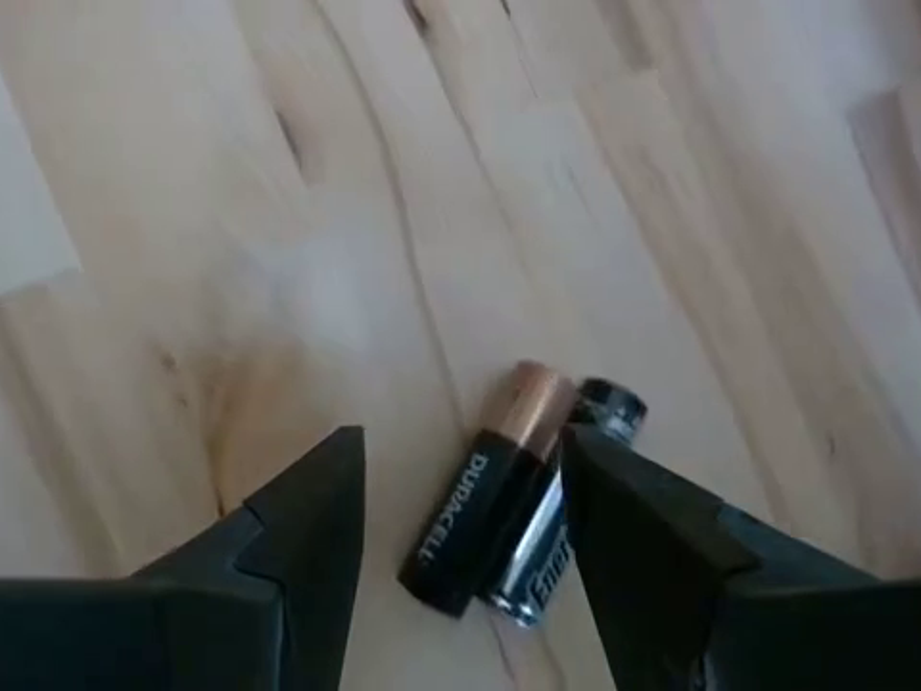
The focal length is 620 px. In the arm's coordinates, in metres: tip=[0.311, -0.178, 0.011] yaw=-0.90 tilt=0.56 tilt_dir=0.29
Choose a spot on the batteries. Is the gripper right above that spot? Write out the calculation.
Batteries: pixel (517, 494)
Spot straight below the gripper: (439, 453)
Offset right in the picture ~ 0.012 m
Offset up in the picture ~ -0.007 m
Picture right, in the arm's axes = (cos(yaw), sin(yaw)) = (cos(-0.90), sin(-0.90)) = (0.622, -0.783)
Picture up, in the arm's axes = (-sin(yaw), cos(yaw)) = (0.783, 0.622)
Move = offset right * picture right + offset up * picture up = 0.012 * (0.622, -0.783) + (-0.007) * (0.783, 0.622) = (0.002, -0.014) m
New position = tip + move = (0.311, -0.178) + (0.002, -0.014) = (0.313, -0.192) m
Length of the move = sqrt(0.002**2 + (-0.014)**2) = 0.014 m
Lined up (within 0.02 m)? 0.014 < 0.02, so yes
